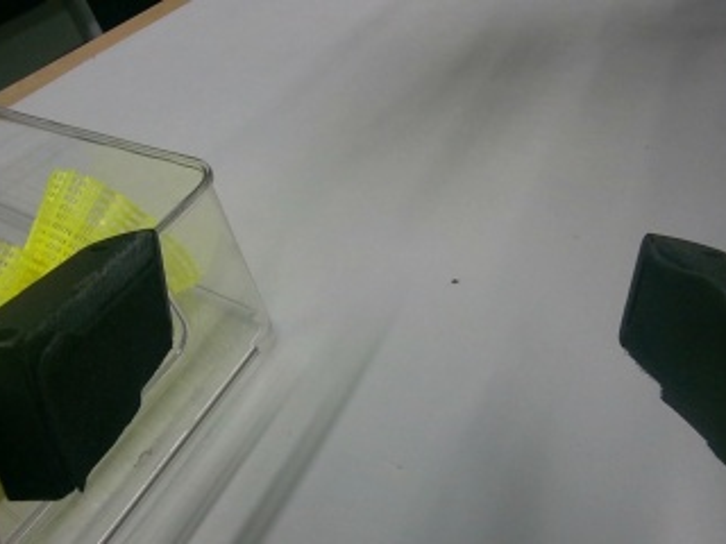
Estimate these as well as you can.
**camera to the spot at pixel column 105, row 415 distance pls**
7.2 cm.

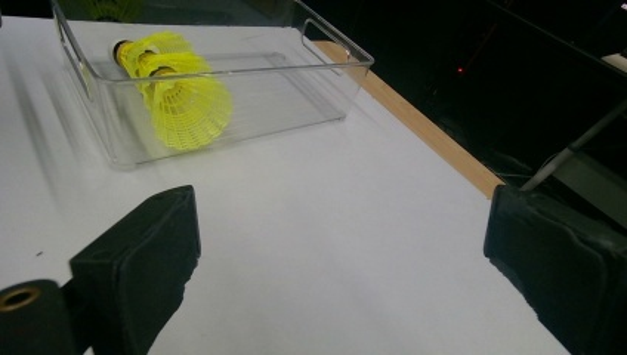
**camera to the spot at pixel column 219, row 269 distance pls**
20.9 cm.

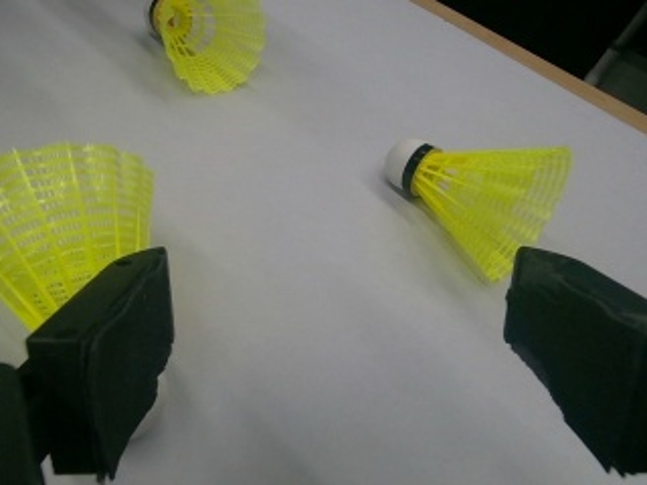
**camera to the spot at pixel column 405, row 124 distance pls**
28.1 cm.

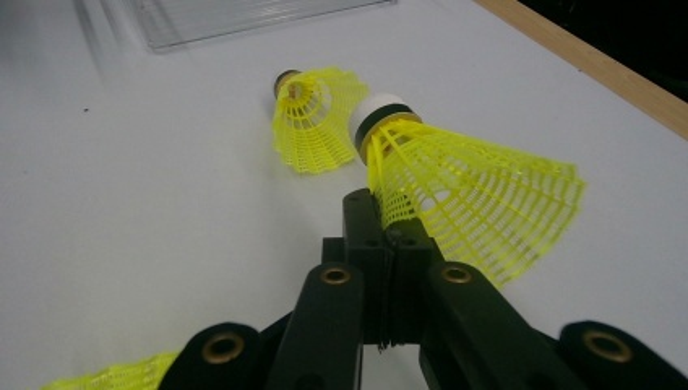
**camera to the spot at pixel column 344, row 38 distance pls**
31.4 cm.

